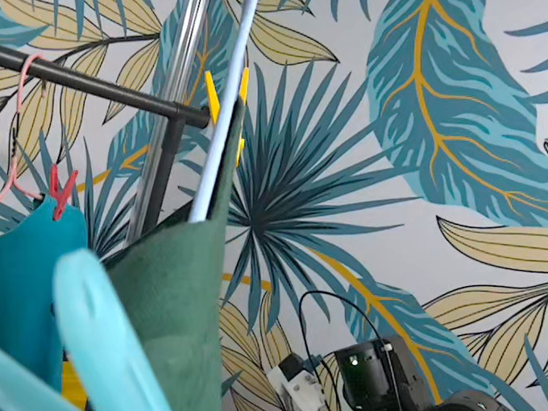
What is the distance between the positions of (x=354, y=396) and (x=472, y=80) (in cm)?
48.2

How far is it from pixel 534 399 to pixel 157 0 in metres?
0.859

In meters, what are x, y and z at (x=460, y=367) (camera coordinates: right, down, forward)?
(0.266, 0.230, 0.868)

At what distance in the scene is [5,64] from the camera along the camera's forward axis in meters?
0.427

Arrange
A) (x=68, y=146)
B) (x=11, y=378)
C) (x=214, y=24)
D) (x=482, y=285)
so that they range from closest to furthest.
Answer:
(x=11, y=378), (x=482, y=285), (x=68, y=146), (x=214, y=24)

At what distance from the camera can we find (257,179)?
1.028 m

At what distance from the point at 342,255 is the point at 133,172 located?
1.481 ft

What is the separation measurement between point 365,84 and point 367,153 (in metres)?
0.101

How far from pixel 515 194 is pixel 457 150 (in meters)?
0.096

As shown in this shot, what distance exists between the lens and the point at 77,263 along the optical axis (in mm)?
72

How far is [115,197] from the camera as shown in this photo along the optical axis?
108.0 centimetres

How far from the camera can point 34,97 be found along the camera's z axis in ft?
2.789

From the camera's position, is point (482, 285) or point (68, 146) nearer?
point (482, 285)

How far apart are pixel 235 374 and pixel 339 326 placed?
0.229 m

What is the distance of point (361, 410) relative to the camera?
0.599 meters

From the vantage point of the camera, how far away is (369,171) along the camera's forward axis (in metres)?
0.938

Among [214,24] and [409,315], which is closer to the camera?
[409,315]

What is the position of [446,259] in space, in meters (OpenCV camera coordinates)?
(0.241, 0.083, 0.882)

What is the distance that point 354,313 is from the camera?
36.94 inches

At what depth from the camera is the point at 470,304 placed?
86.6 centimetres

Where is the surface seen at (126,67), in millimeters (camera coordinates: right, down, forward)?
(-279, -238, 1014)

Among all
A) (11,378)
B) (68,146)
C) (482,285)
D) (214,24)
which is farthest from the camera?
(214,24)
